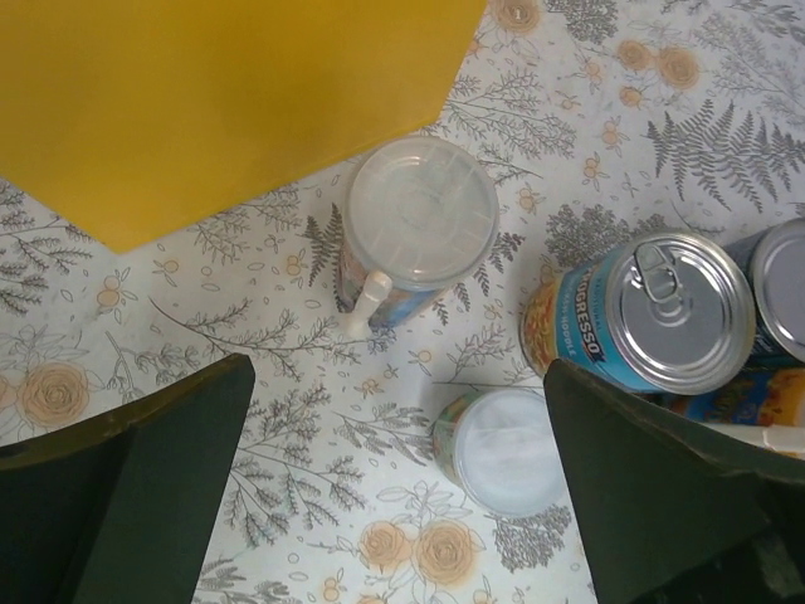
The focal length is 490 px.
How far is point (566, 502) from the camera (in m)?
0.333
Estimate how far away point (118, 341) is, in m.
0.305
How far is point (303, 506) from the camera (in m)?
0.306
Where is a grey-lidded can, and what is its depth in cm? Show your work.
Location: (770, 257)
Edges: (764, 230), (764, 364)
Size in the image = 364 - 230 = 134 px
Actual size ≈ 7.3 cm
Distance = focal length · actual size / size in the image = 490 · 7.3 / 134 = 26.7 cm
